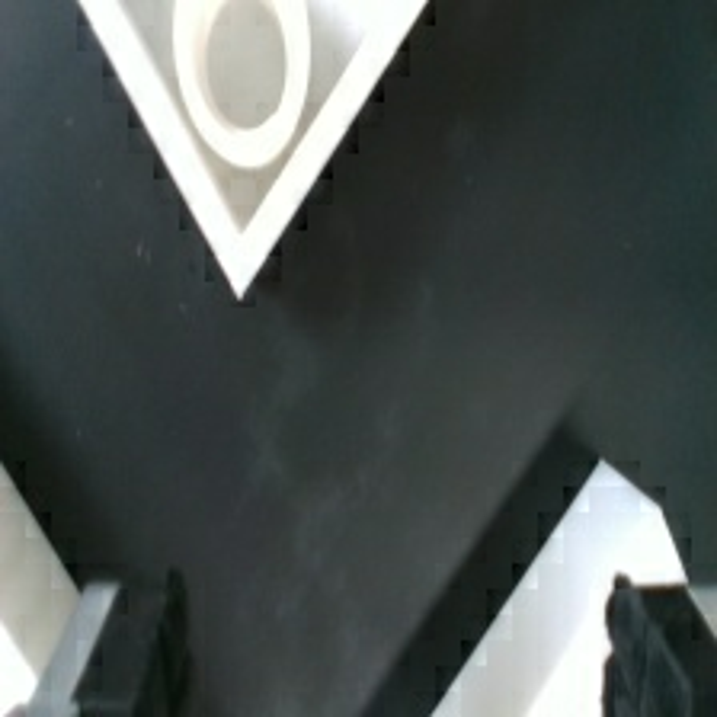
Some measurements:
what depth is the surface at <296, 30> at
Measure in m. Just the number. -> 0.129
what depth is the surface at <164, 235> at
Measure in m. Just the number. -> 0.152
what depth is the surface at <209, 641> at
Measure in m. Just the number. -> 0.166
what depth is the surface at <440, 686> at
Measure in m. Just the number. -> 0.182
